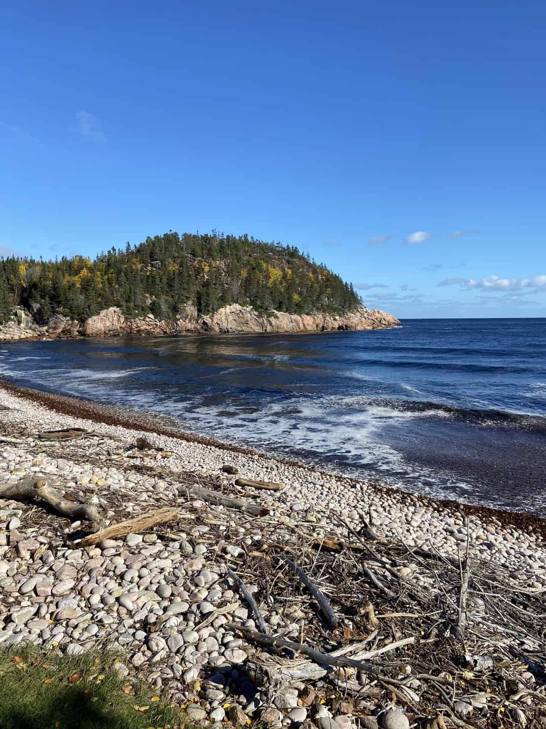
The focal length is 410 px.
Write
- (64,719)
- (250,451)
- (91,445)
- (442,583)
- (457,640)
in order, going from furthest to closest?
(250,451), (91,445), (442,583), (457,640), (64,719)

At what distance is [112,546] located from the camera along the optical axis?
22.3ft

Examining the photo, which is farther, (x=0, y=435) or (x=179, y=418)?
(x=179, y=418)

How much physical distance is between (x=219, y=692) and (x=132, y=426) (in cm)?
1686

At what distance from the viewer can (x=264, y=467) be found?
14.0 m

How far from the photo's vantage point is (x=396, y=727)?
4.04 m

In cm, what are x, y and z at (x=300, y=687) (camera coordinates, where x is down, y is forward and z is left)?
(347, 436, -30)

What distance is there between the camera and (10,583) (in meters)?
5.77

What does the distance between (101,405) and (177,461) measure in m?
14.0

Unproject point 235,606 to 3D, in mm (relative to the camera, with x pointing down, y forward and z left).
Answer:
(3357, 5625, 521)

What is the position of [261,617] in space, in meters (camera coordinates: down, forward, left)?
(3.36, 5.38, 0.15)

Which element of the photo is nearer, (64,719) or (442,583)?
(64,719)

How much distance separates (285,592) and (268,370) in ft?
116

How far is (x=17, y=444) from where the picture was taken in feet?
42.6

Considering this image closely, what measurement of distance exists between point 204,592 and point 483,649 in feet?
12.4

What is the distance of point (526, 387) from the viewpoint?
1211 inches

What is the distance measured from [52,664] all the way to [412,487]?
11247mm

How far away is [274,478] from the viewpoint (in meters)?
12.8

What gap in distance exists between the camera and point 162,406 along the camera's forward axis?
25031 mm

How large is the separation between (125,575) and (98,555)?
27.6 inches

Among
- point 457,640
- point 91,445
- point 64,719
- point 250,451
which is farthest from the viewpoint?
point 250,451

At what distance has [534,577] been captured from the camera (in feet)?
24.9

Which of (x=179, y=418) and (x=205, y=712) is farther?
(x=179, y=418)
